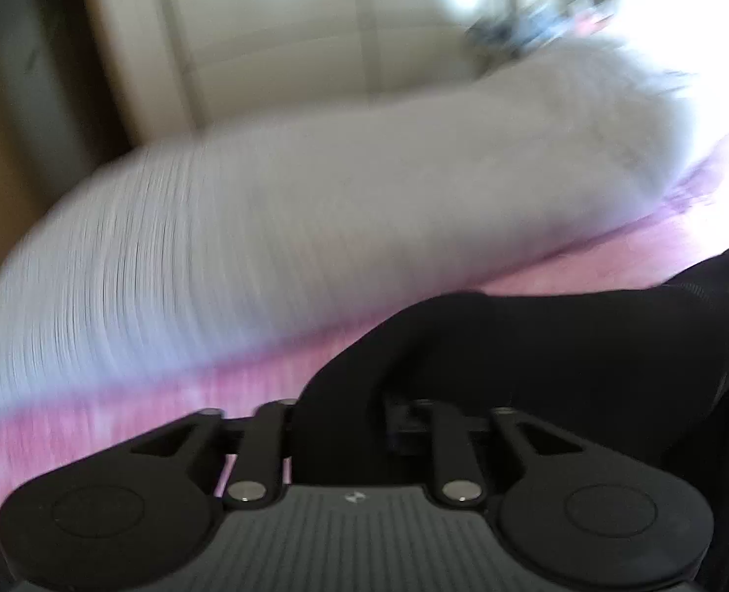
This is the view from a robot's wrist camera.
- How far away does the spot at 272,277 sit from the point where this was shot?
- 380 millimeters
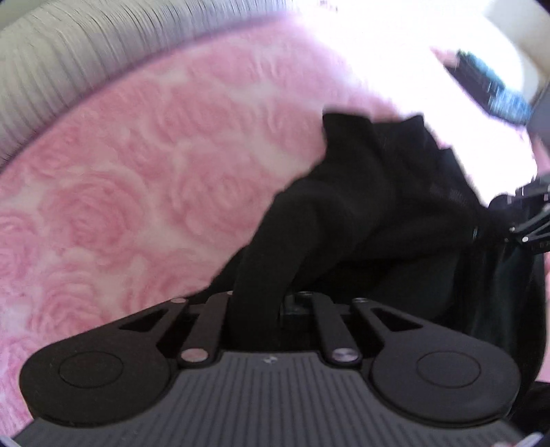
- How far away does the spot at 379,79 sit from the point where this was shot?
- 395 millimeters
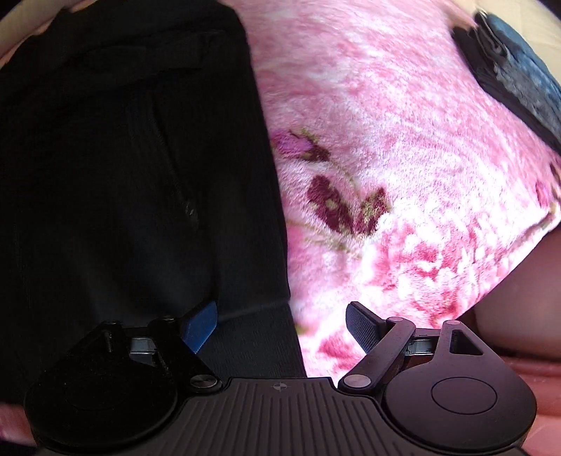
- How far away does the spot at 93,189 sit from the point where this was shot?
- 154 millimeters
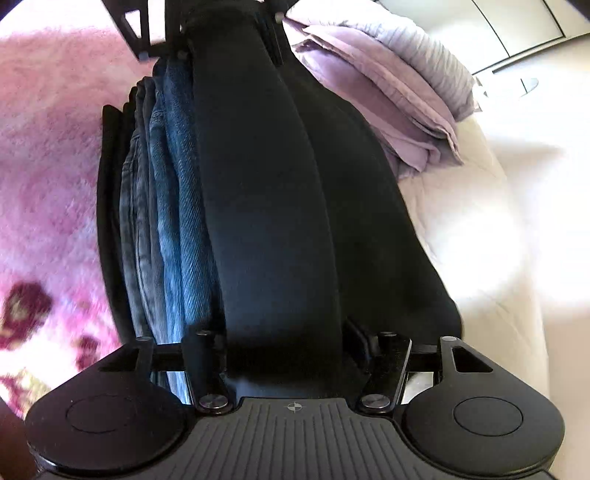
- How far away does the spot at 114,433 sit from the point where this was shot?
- 40 millimeters
